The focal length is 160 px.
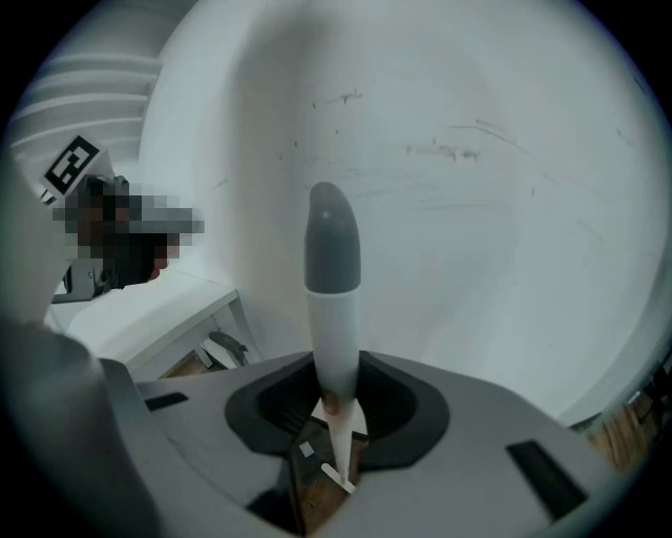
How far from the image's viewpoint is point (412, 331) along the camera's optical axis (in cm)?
22.6

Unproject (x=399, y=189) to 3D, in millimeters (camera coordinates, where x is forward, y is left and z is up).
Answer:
(165, -72, 93)

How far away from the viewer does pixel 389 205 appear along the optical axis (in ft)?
0.579

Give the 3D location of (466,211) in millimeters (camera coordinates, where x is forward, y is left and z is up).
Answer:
(145, -147, 66)

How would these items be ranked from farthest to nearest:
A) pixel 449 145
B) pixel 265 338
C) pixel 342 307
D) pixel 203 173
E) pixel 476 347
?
1. pixel 265 338
2. pixel 203 173
3. pixel 476 347
4. pixel 449 145
5. pixel 342 307

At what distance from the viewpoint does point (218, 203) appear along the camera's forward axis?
28.1 cm

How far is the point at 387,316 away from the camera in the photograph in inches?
9.16

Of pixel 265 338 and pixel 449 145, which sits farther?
pixel 265 338

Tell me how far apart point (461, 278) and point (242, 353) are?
413 millimetres

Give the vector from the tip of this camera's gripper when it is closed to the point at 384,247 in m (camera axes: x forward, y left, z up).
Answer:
(0.091, -0.068, 0.082)

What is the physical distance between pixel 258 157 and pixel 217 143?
141mm

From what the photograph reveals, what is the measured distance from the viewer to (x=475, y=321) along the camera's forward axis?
0.182 meters

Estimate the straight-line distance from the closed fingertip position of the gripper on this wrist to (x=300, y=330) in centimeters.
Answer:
24.2

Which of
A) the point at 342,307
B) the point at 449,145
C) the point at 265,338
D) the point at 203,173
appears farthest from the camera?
the point at 265,338

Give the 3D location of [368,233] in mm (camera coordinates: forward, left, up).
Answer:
(199, -40, 47)

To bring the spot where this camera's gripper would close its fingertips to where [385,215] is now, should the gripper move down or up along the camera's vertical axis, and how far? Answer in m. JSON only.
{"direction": "up", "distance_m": 0.119}

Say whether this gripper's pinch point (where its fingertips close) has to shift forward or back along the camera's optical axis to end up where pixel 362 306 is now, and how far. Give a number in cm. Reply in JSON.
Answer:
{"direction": "forward", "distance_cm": 13.6}

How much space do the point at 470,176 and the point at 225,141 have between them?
40.5 centimetres

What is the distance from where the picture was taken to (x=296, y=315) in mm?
311

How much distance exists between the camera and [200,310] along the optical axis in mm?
289

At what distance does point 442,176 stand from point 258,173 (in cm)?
26.5

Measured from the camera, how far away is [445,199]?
0.149m

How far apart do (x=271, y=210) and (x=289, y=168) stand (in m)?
0.073

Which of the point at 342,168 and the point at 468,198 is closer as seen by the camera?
the point at 468,198

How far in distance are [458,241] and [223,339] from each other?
0.454 m

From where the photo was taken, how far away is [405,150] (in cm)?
14.5

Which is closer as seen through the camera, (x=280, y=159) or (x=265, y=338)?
(x=280, y=159)
